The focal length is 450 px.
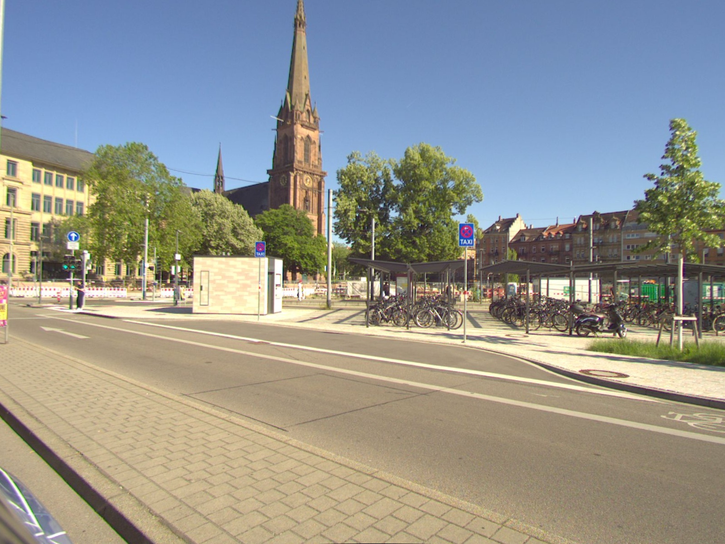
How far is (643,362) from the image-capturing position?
9.31 meters

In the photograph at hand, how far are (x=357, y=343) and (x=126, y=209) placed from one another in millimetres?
58167

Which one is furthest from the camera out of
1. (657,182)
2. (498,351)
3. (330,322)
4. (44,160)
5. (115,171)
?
(44,160)

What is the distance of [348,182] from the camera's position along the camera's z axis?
61201 millimetres

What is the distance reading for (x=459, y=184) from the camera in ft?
190

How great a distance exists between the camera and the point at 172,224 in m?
67.7

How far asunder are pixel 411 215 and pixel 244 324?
41.8 m

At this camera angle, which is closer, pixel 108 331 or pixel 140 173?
pixel 108 331

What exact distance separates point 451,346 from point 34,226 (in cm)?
8404

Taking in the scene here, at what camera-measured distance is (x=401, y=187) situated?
65.2m

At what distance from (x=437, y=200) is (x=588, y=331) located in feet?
152

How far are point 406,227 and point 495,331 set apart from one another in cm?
4263

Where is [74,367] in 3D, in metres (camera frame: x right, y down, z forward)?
(-4.55, 1.47, 7.30)

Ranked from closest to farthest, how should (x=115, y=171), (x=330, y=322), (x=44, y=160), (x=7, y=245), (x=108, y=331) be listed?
(x=108, y=331), (x=330, y=322), (x=115, y=171), (x=7, y=245), (x=44, y=160)

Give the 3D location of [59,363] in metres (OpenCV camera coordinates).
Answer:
(-5.00, 1.47, 7.66)

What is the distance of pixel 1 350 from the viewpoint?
926cm

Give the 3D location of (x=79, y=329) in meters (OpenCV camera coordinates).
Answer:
(-9.64, 1.91, 15.79)

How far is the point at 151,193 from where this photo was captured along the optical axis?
63300 millimetres

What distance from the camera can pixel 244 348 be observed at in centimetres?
1105

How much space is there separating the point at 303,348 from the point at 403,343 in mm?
2657

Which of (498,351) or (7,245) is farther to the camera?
(7,245)

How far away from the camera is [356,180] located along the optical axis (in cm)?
6483

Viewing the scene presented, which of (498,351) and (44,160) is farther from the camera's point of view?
(44,160)
